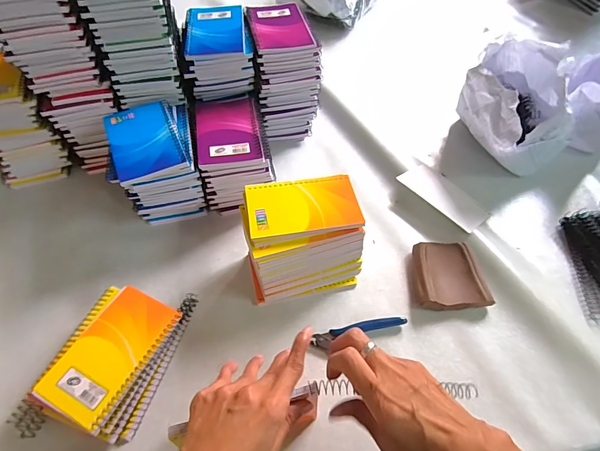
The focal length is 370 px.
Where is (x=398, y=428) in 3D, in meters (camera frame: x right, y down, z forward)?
(0.072, 0.147, 0.271)

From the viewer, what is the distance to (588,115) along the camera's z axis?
594 millimetres

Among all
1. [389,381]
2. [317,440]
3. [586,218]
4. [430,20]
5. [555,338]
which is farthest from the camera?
[430,20]

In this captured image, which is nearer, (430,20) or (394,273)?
(394,273)

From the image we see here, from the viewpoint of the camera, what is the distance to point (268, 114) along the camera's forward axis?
60.0cm

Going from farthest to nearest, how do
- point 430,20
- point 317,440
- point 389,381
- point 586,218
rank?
point 430,20, point 586,218, point 317,440, point 389,381

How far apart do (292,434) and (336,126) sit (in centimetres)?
48.7

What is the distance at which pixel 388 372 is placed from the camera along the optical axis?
0.956 ft

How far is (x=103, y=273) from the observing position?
48.5 cm

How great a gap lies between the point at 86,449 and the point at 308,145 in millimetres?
510

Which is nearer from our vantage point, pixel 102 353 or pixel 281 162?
pixel 102 353

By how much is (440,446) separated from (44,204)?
1.953 feet

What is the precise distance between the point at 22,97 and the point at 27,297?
0.267 m

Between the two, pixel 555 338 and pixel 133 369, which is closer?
pixel 133 369

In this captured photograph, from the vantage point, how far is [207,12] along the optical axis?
0.570 metres

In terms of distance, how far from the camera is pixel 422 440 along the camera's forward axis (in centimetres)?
27.1

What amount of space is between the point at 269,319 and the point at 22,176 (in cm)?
46.5

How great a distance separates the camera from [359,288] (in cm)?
47.9

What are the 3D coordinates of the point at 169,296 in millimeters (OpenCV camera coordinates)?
(-163, 88, 459)

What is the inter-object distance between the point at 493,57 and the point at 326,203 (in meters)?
0.436

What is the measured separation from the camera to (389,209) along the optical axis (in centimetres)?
56.2

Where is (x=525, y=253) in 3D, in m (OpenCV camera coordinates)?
(0.310, 0.039, 0.512)

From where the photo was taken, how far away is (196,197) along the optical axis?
509mm
